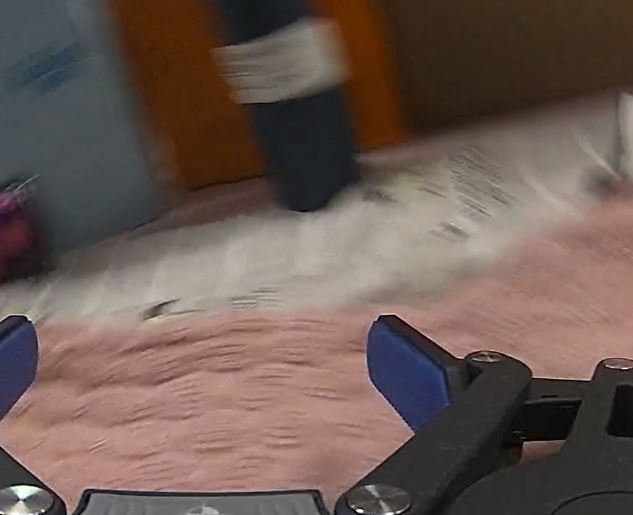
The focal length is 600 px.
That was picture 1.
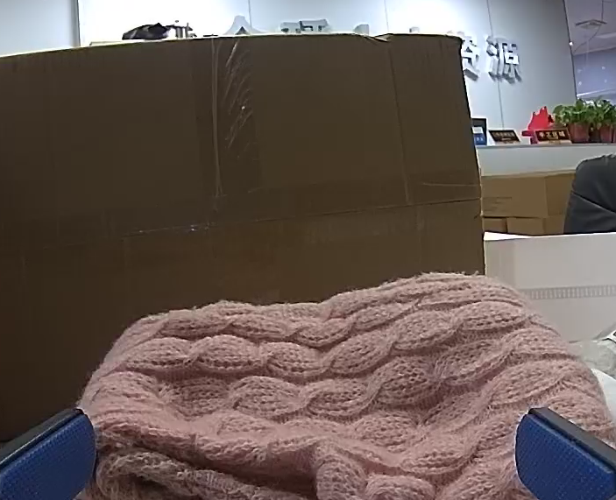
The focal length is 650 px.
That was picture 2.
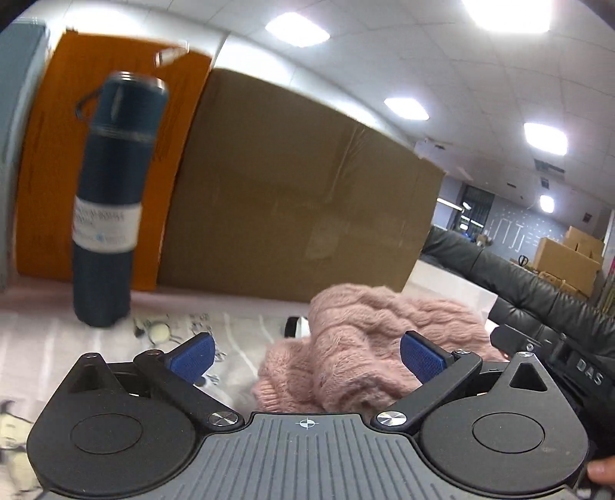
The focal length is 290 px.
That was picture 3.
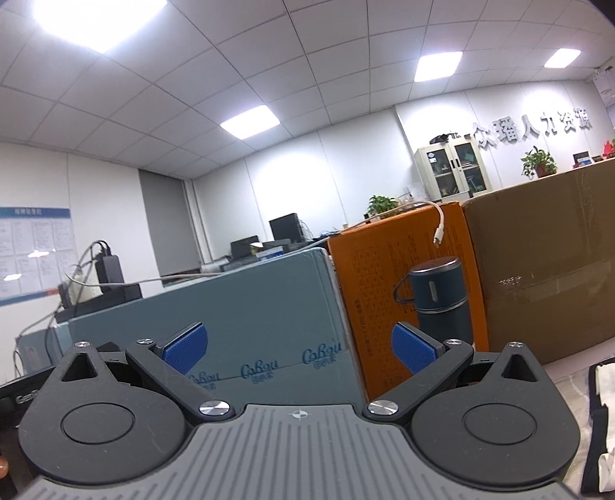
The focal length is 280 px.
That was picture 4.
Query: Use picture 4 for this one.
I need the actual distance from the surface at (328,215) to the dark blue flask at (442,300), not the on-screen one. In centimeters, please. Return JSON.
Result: {"estimate_cm": 364.0}
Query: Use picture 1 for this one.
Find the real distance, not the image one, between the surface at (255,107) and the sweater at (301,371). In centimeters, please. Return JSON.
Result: {"estimate_cm": 20.8}
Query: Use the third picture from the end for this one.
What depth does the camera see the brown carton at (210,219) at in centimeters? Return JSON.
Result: {"estimate_cm": 48.4}
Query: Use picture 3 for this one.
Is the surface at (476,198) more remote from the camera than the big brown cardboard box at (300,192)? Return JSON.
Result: {"estimate": true}
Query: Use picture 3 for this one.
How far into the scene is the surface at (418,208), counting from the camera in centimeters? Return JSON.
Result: {"estimate_cm": 51.9}
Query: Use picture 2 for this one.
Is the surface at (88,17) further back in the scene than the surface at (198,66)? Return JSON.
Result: {"estimate": true}
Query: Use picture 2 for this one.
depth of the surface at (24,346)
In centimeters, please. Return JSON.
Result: {"estimate_cm": 45.2}
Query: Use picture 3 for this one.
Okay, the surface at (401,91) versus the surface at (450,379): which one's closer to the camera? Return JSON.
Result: {"estimate": "surface at (450,379)"}
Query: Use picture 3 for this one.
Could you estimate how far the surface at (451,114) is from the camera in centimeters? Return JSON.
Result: {"estimate_cm": 354.8}
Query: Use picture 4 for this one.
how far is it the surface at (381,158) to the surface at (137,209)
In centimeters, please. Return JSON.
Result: {"estimate_cm": 320.4}
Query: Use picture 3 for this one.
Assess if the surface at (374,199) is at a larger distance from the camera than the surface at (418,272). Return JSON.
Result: {"estimate": false}
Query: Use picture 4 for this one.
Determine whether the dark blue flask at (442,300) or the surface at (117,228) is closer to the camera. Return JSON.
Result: {"estimate": "dark blue flask at (442,300)"}
